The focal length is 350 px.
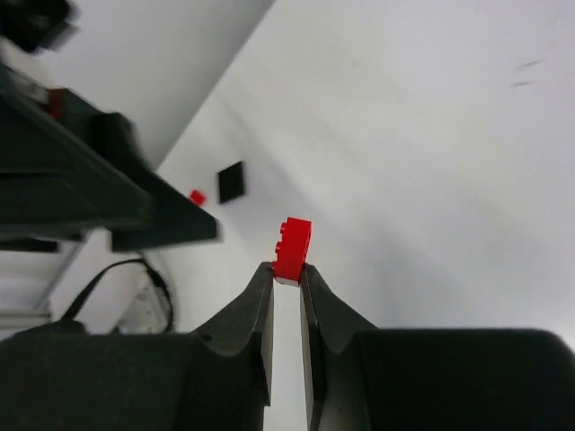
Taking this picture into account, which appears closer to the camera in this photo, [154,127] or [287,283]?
[287,283]

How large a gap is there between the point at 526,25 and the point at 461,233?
18.8 centimetres

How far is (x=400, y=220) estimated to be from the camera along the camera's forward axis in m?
0.33

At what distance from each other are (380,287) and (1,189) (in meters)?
0.28

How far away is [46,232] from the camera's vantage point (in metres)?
0.14

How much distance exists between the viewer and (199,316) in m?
0.46

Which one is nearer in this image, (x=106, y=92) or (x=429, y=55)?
(x=429, y=55)

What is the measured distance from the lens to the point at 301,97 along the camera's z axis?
433mm

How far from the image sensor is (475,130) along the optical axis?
30.6 centimetres

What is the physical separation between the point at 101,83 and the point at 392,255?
50.5 centimetres

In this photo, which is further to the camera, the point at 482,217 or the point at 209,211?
the point at 209,211

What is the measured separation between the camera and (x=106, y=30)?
19.55 inches

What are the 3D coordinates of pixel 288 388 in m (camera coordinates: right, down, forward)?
(-0.005, 0.173, 0.361)

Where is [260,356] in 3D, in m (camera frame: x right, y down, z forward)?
(-0.007, 0.028, 0.073)

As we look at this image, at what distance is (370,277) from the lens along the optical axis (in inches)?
13.18

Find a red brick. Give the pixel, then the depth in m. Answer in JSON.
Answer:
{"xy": [293, 249], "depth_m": 0.134}

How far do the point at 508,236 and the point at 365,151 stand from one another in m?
0.15

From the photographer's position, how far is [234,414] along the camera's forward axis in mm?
58
